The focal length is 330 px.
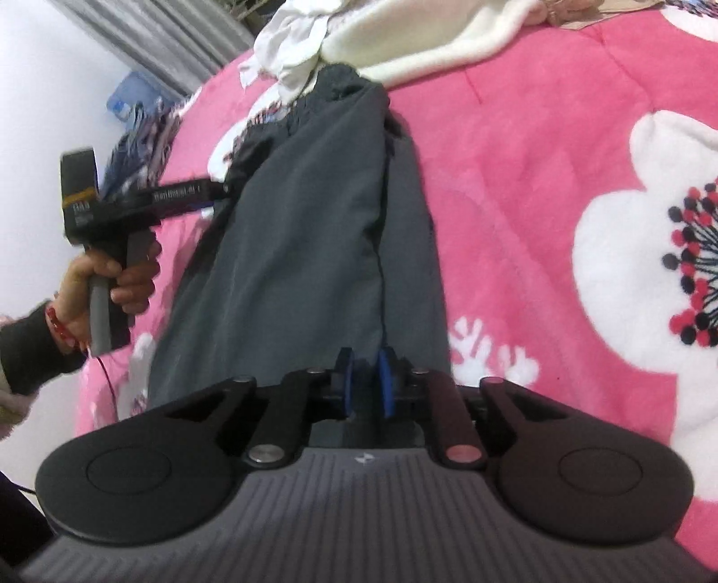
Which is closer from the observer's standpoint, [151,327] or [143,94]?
[151,327]

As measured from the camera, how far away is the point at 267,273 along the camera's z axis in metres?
0.195

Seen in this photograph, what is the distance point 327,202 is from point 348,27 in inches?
8.05

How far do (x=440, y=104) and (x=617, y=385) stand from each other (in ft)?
0.765

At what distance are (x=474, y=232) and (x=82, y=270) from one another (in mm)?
304

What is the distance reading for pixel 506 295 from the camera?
0.156 metres

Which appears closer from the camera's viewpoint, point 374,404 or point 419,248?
point 374,404

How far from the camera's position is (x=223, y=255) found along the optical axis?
24.6 cm

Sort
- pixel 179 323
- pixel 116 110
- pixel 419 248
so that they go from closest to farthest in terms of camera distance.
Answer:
pixel 419 248
pixel 179 323
pixel 116 110

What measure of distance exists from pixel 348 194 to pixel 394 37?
188 millimetres

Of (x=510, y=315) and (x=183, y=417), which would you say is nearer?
(x=183, y=417)

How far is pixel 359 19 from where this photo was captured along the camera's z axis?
247mm

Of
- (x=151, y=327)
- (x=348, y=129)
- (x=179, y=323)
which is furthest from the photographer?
(x=151, y=327)

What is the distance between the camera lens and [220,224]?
0.274m

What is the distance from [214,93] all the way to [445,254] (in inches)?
28.08

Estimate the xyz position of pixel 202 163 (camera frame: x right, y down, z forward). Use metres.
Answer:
(-0.258, -0.177, 0.461)

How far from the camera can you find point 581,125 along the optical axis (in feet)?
0.562

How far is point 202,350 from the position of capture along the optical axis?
22.6 cm

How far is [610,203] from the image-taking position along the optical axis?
0.147 metres

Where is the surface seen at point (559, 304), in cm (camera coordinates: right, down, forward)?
(9.3, 1.4, 13.9)

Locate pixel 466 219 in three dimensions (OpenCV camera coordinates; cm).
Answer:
(5.9, -3.3, 18.6)

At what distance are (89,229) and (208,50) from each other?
167.8 cm

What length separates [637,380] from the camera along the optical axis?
4.21 inches
